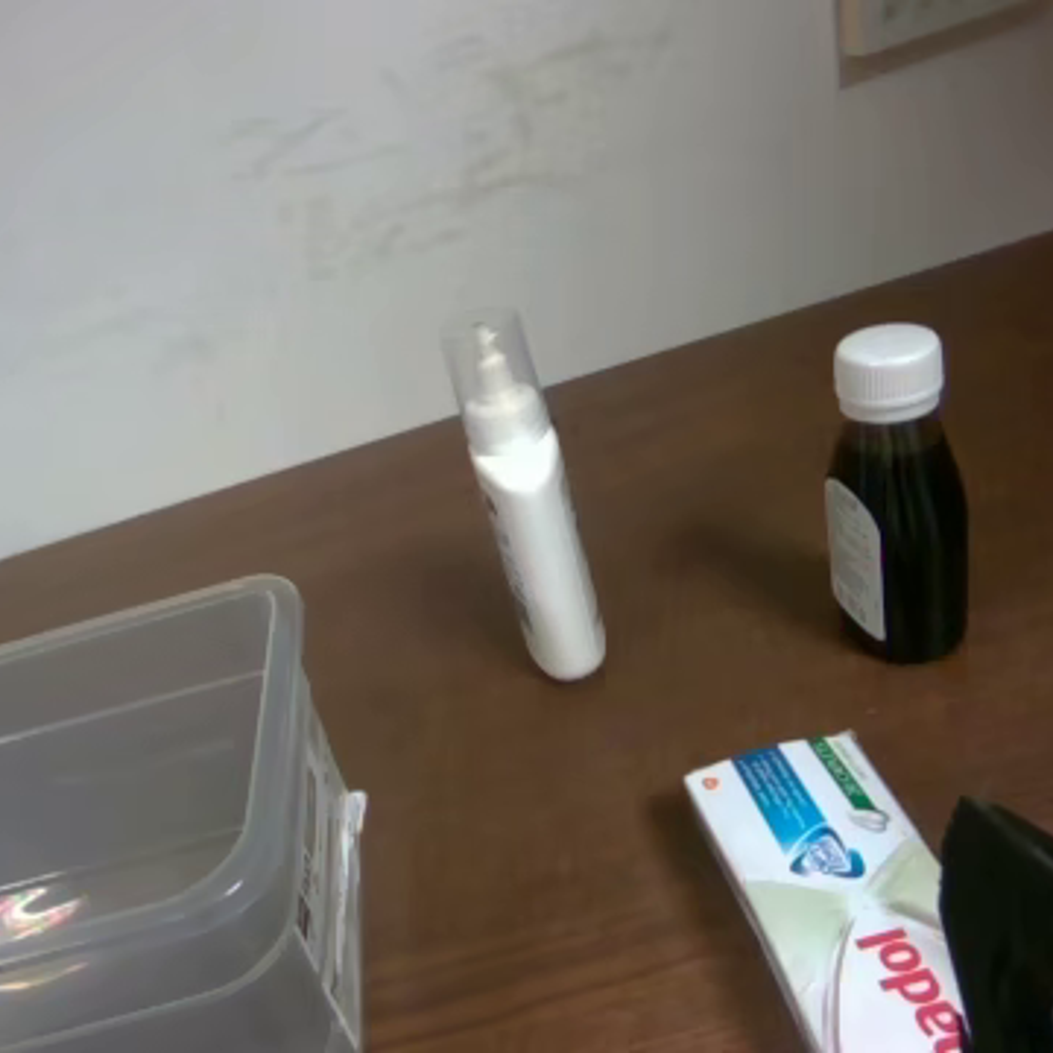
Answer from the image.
**Question:** Between the white box near 832,867 and the image centre, which has the smaller pixel x-coordinate, the object or the centre?
1: the centre 2: the object
**Answer:** 1

**Question:** If you rotated the image a full 360 degrees, which side of the dark bottle near 896,487 would the white spray bottle near 492,370 be on, left or right?
1: left 2: right
**Answer:** 1

**Question:** Swiping on a touchscreen showing this image from the white spray bottle near 492,370 straight over to the dark bottle near 896,487, would the swipe go right or left?
1: right 2: left
**Answer:** 1

**Question:** Suppose a sheet of paper hides the photo's right half. Would most of the container near 109,756 be hidden?
1: no 2: yes
**Answer:** 1

**Question:** Suppose the photo fades out column by column, beginning on the left. Is the container near 109,756 gone before the middle of the picture?
1: yes 2: no
**Answer:** 1

